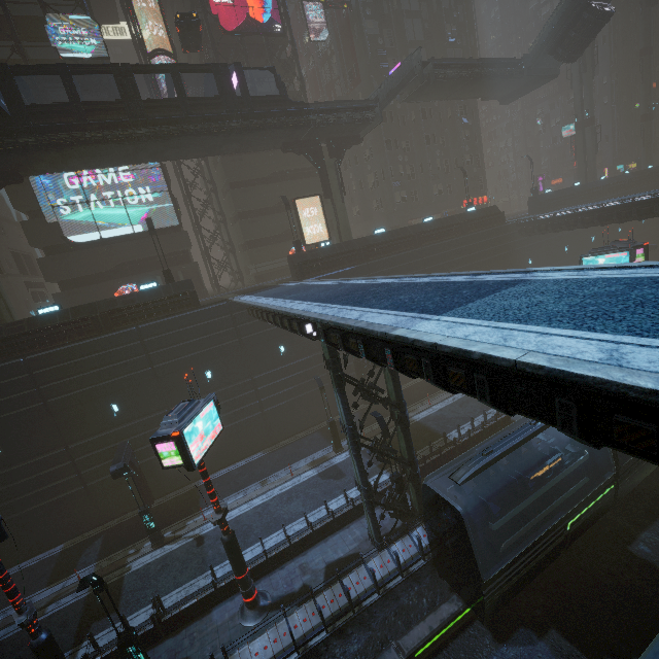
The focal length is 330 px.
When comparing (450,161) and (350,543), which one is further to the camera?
(450,161)

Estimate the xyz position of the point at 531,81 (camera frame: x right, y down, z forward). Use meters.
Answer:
(22.36, -27.36, 36.41)

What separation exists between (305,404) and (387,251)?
15.1m

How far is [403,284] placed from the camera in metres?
10.8

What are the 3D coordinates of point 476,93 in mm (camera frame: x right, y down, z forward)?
(16073, -25886, 36094)

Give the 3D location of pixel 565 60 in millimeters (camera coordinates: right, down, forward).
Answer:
(22916, -26112, 31953)

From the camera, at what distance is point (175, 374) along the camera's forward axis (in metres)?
22.8

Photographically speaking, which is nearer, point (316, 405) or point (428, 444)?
point (428, 444)

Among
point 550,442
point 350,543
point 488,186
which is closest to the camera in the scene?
point 550,442

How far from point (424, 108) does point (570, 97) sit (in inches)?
1619

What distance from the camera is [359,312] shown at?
818 centimetres

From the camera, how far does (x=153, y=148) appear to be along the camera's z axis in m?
22.8

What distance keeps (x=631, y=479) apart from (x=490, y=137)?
82.9 meters

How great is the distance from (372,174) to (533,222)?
19.4 metres

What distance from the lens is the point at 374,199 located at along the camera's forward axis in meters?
42.6

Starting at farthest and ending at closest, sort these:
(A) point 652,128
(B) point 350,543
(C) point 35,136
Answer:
(A) point 652,128
(C) point 35,136
(B) point 350,543

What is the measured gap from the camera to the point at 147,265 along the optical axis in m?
31.7

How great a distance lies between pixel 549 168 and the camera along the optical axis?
220 ft

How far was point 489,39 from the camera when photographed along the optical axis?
6944 centimetres

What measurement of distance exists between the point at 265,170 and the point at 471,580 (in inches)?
1403

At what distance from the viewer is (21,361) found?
19.1 m

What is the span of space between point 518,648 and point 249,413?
19.2 meters

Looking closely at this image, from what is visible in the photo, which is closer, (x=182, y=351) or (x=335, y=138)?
(x=182, y=351)
